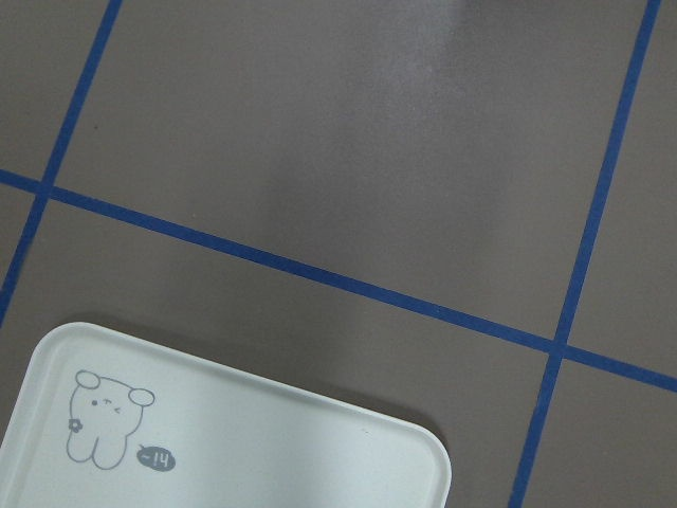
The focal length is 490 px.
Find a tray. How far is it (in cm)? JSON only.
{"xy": [234, 446], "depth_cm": 35.3}
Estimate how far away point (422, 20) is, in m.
0.381
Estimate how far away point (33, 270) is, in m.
0.365
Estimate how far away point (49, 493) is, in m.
0.349
